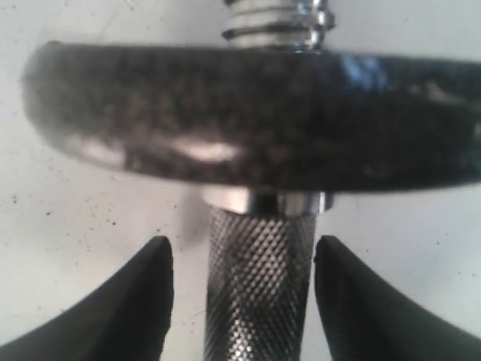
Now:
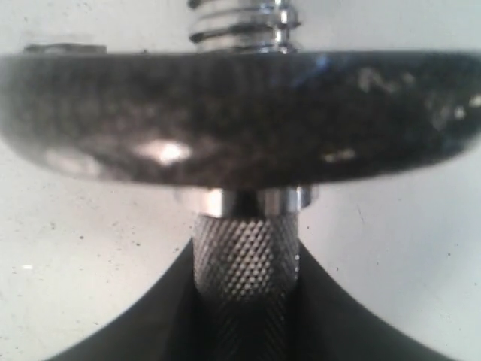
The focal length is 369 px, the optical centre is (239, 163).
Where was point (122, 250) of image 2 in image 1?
[95, 229]
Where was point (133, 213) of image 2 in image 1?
[110, 189]
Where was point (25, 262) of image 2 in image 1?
out of view
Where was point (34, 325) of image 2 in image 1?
out of view
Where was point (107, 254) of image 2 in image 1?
[78, 234]
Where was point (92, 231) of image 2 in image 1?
[61, 207]
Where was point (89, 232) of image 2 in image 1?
[56, 207]
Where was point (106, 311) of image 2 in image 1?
[73, 297]
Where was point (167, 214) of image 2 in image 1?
[150, 192]
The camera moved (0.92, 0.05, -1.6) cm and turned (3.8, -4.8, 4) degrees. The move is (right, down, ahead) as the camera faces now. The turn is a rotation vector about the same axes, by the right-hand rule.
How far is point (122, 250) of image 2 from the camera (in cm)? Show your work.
Same point in image 1: (95, 229)
Lens distortion: small
Corrected for the turn = (95, 229) rotated by (-3.8, 4.8, -4) degrees = (133, 261)
Parallax in x = 133 - 122 = 11 px
Pixels from centre = 133 - 239 = -106 px
Depth = (focal length * move right - pixels from centre * move ahead) / parallax = (369 * 0.92 - (-106) * (-1.6)) / 11 = (339.48 - 169.6) / 11 = 169.88 / 11 = 15.4 cm
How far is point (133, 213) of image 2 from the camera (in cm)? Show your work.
Same point in image 1: (110, 189)
Lens distortion: small
Corrected for the turn = (110, 189) rotated by (-3.8, 4.8, -4) degrees = (146, 221)
Parallax in x = 146 - 133 = 13 px
Pixels from centre = 146 - 239 = -93 px
Depth = (focal length * move right - pixels from centre * move ahead) / parallax = (369 * 0.92 - (-93) * (-1.6)) / 13 = (339.48 - 148.8) / 13 = 190.68 / 13 = 14.7 cm
